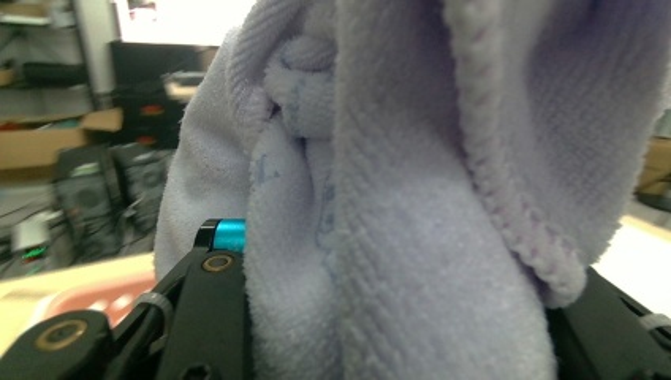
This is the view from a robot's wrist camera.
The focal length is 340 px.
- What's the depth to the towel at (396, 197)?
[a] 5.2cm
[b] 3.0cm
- a
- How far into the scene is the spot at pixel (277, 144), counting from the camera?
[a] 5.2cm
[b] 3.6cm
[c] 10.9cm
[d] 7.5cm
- d
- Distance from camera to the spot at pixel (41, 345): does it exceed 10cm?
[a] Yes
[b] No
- b
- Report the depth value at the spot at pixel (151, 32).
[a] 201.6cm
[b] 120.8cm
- a
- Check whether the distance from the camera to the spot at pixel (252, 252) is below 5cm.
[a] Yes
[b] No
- b
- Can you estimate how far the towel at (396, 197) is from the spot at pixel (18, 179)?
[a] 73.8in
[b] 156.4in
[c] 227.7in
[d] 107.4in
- d
